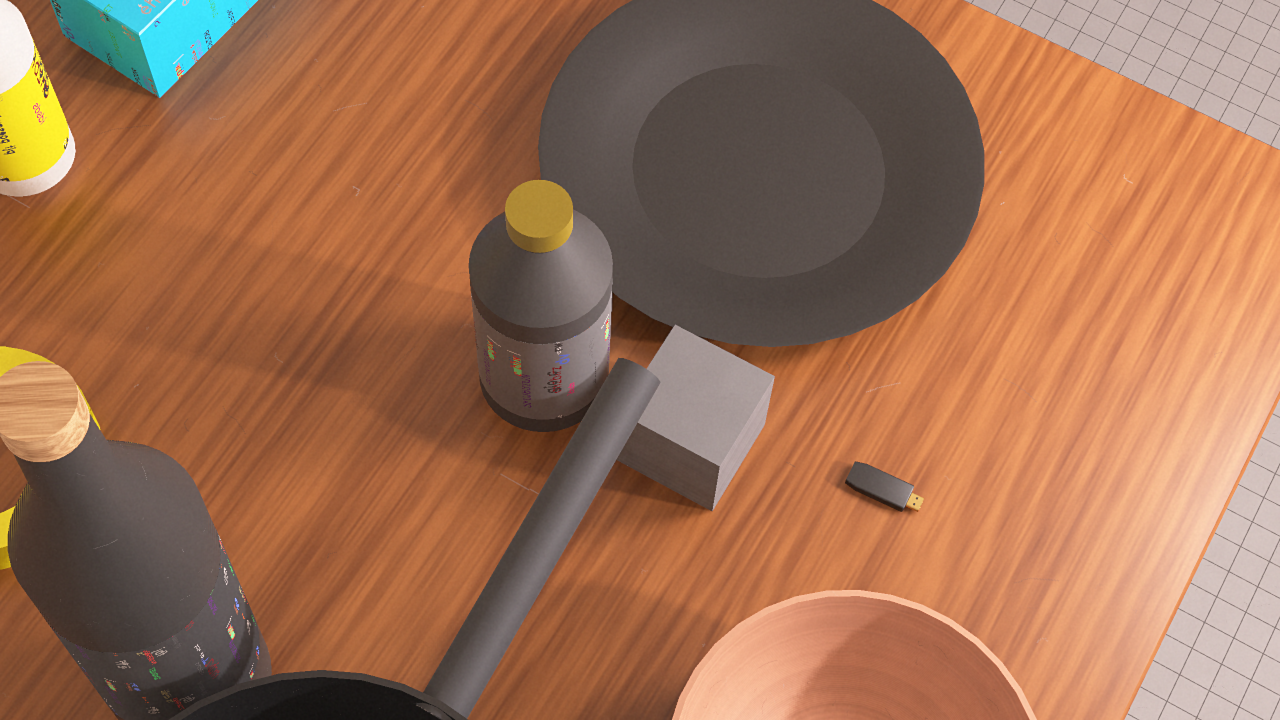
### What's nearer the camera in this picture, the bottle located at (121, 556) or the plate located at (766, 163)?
The bottle.

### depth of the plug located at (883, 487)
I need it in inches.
38.0 in.

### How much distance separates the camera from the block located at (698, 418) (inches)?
36.4 in.

